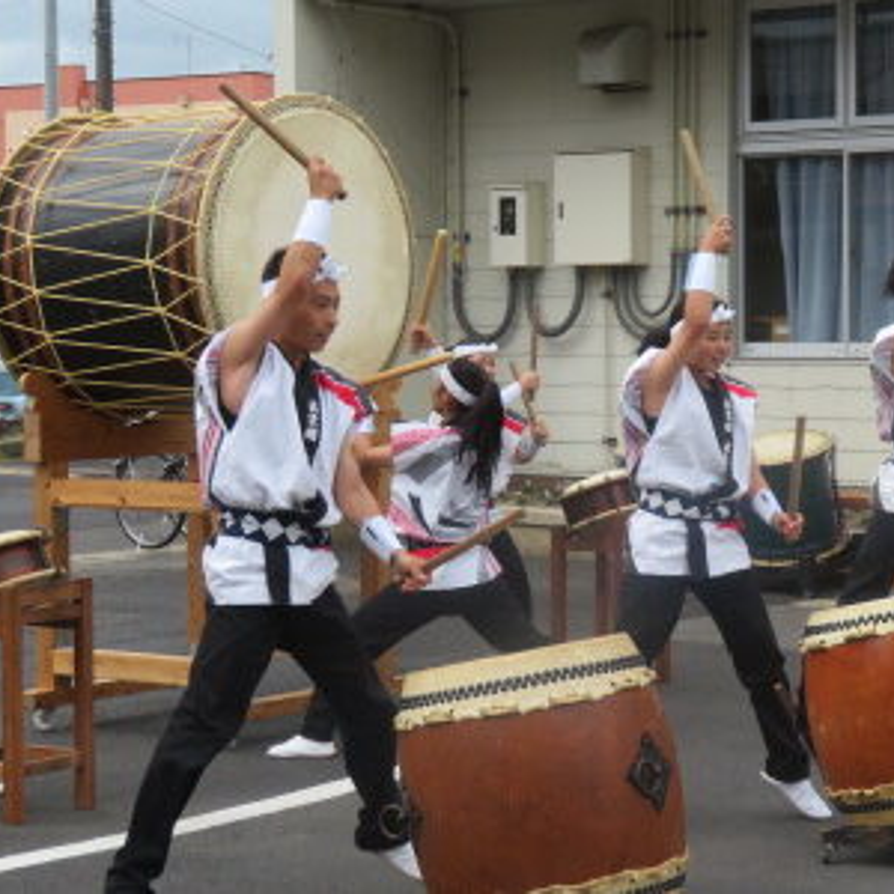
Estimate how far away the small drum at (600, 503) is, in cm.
1084.4
